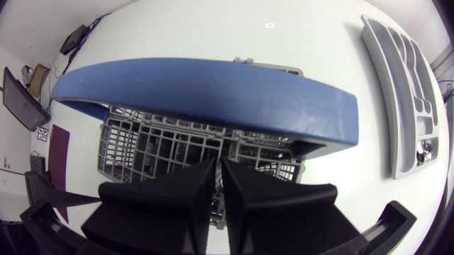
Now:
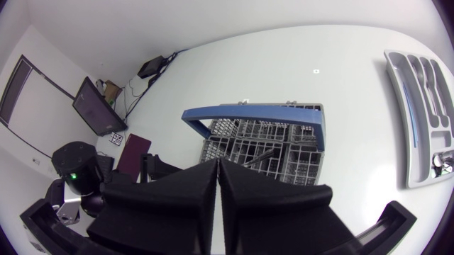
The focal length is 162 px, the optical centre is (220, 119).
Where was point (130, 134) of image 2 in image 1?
[53, 126]
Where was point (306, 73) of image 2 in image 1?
[257, 27]
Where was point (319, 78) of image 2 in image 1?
[275, 34]
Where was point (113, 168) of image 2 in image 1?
[46, 169]
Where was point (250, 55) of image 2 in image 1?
[181, 8]
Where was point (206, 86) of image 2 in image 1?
[123, 51]
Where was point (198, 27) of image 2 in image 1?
out of view
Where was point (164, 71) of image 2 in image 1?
[84, 42]
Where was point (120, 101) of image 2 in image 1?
[46, 86]
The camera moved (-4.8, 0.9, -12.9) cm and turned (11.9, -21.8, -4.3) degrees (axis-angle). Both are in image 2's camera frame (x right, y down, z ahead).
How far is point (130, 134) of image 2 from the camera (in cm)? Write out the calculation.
Match in image 1: (53, 126)
Lens distortion: too large to triangulate
Depth by eye ≈ 76.8 cm
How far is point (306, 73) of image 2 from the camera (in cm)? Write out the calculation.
Match in image 1: (257, 27)
Lens distortion: too large to triangulate
Depth by eye ≈ 41.1 cm
